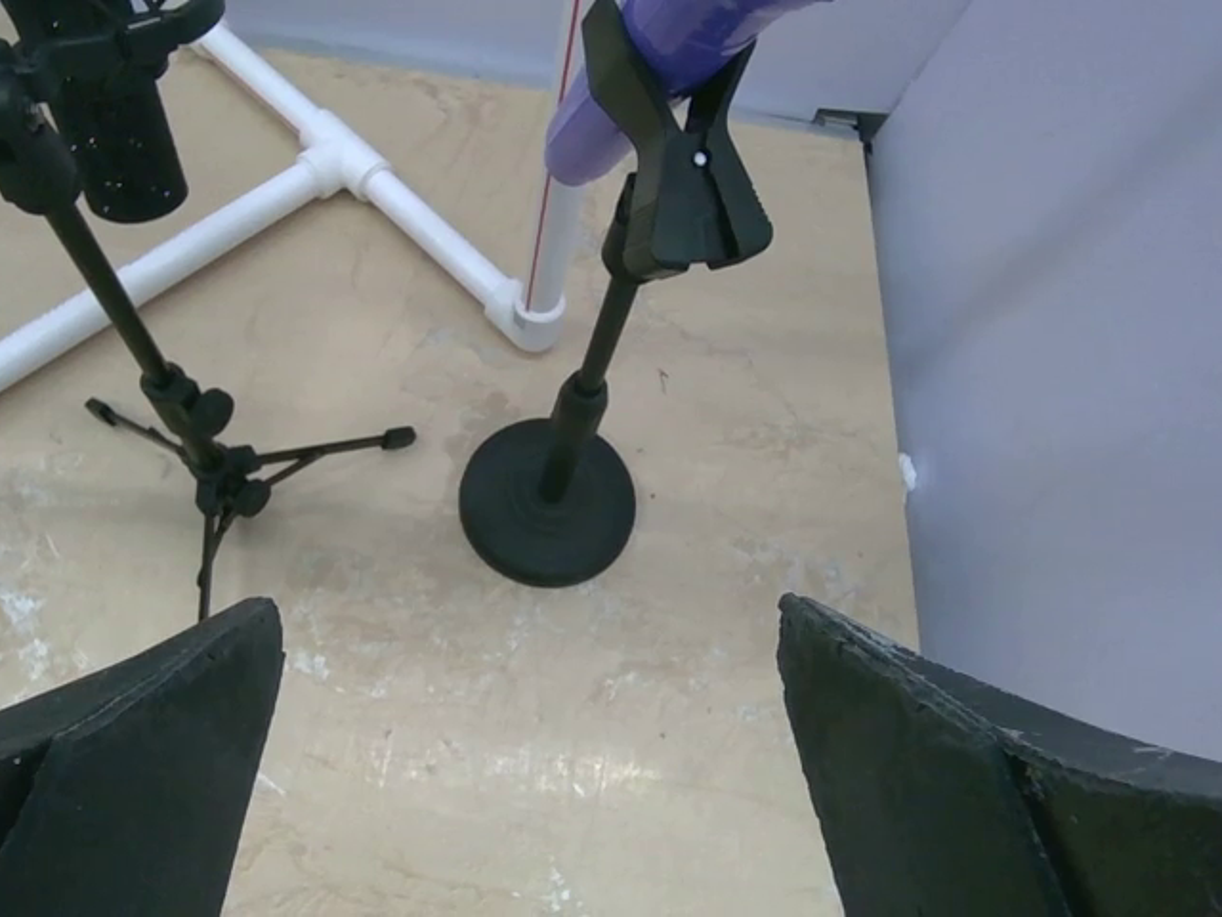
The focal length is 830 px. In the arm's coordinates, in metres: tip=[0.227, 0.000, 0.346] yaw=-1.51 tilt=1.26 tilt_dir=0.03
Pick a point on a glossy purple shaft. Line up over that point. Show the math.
Glossy purple shaft: at (690, 42)
Where the gripper would land: (470, 786)
Gap right in the picture ≈ 0.039 m
Gap up in the picture ≈ 0.148 m
Picture right, in the arm's axes = (cos(yaw), sin(yaw)) = (cos(-1.51), sin(-1.51)) = (0.061, -0.998)
Picture up, in the arm's axes = (-sin(yaw), cos(yaw)) = (0.998, 0.061)
Move = gap right × picture right + gap up × picture up = 0.039 × (0.061, -0.998) + 0.148 × (0.998, 0.061) = (0.150, -0.030) m
New position = tip + move = (0.227, 0.000) + (0.150, -0.030) = (0.377, -0.030) m
Length of the move = √(0.150² + (-0.030)²) = 0.153 m
Already lined up (within 0.02 m)? 0.153 ≥ 0.02, so no
